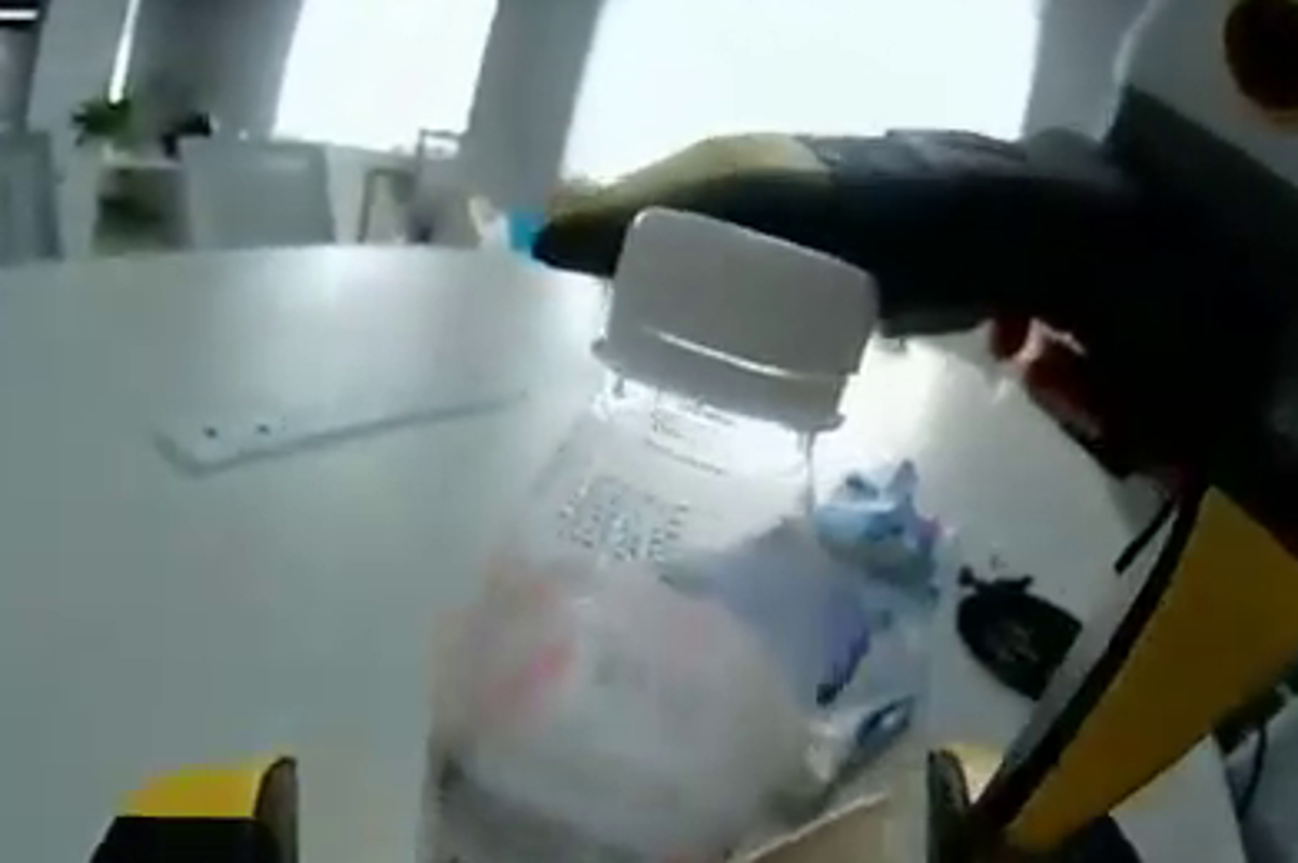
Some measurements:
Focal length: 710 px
Question: Can I get the width of the white cap? I need it in centimeters. Number only.
Answer: 2.0

Question: distance from camera to the white cap? I need it in centimeters. Number only.
Answer: 7.5

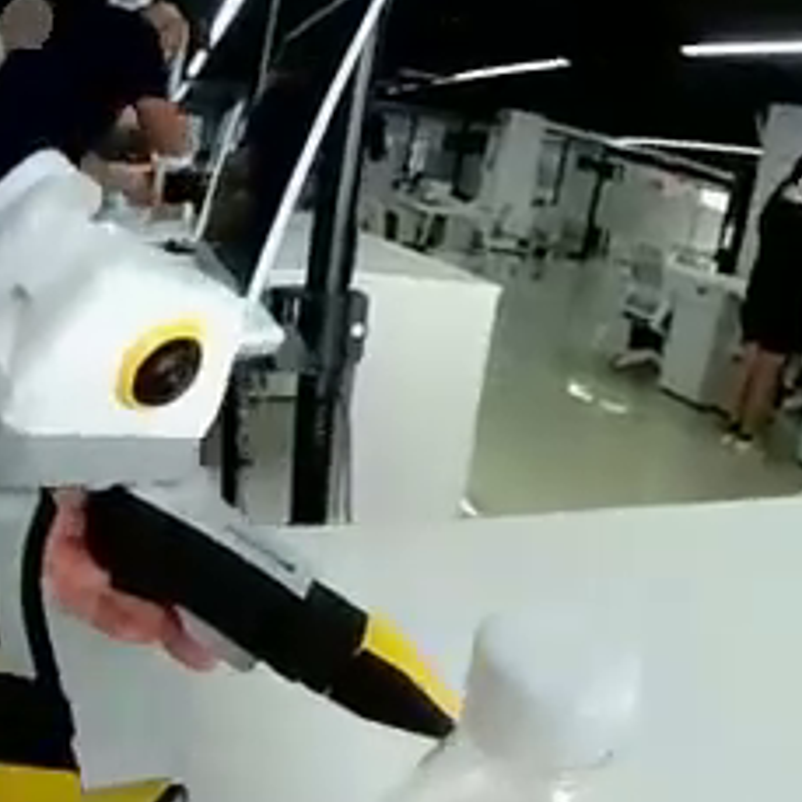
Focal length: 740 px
Question: Can I get the width of the cap seen at <555, 684>? I need it in centimeters. Number only.
Answer: 3.0

Question: distance from camera to the cap seen at <555, 684>? I need it in centimeters. Number only.
Answer: 12.4

